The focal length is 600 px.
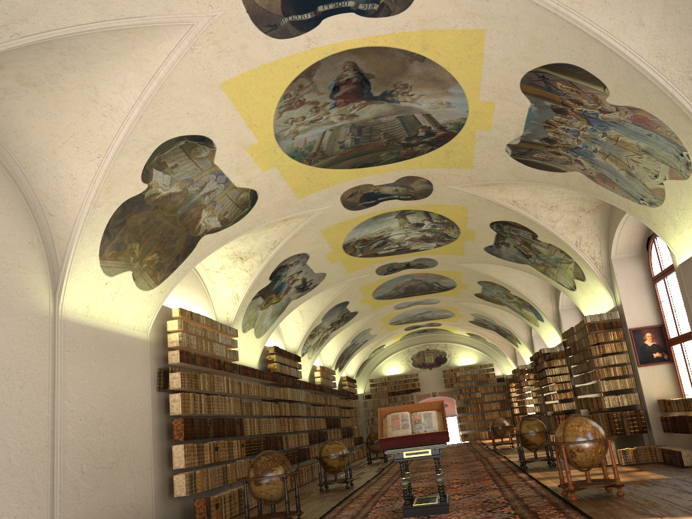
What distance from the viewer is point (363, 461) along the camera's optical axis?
102 ft

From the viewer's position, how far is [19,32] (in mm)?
7018

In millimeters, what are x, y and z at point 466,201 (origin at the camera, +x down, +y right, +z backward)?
(-1903, 3260, -16191)

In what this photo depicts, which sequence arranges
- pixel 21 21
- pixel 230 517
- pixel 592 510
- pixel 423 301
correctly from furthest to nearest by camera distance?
pixel 423 301 > pixel 230 517 > pixel 592 510 > pixel 21 21

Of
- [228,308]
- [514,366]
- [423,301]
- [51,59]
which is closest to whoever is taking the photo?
[51,59]

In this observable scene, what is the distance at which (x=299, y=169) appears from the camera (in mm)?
13239

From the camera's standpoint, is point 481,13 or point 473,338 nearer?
point 481,13

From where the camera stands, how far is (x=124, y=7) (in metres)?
7.51

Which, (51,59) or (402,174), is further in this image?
(402,174)

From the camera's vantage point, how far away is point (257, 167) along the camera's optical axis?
12.5 m

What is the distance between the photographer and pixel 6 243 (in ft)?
30.3

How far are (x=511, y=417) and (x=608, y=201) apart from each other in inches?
1174

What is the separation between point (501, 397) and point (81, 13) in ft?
120

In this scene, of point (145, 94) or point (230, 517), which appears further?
point (230, 517)

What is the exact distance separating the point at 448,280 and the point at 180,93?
18.1 metres

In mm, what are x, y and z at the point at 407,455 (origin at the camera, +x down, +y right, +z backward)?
(3322, 1119, -10838)

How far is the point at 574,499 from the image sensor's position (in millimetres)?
10259

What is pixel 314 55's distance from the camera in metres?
9.61

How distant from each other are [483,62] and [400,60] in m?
1.36

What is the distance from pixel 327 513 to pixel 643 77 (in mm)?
9917

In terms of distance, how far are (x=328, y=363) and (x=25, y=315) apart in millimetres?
24091

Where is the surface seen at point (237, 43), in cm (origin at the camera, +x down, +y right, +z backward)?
(-338, -161, -888)

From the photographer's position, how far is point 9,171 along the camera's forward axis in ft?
31.4
